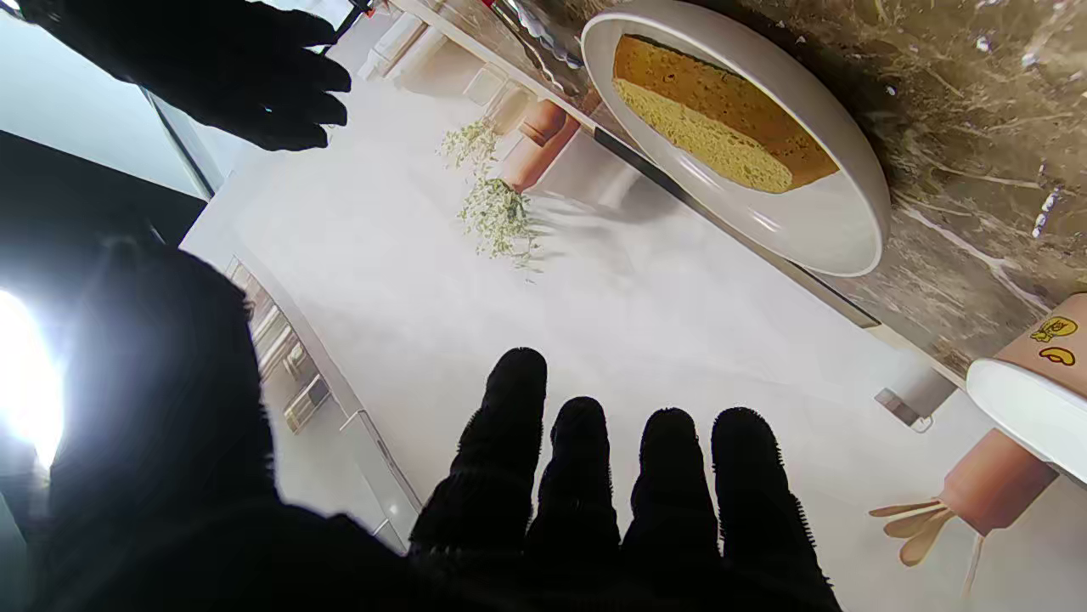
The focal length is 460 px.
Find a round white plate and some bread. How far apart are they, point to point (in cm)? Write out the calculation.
Round white plate: pixel (817, 223), depth ≈ 32.4 cm
Bread: pixel (715, 116), depth ≈ 27.8 cm
Offset in the image plane ≈ 10.5 cm
Depth offset = 32.4 - 27.8 = 4.6 cm
Total distance = sqrt(offset in the image plane^2 + depth offset^2) = sqrt(10.5^2 + 4.6^2) = 11.5 cm
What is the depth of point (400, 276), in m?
0.87
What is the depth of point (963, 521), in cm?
50.7
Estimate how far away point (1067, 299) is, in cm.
23.4
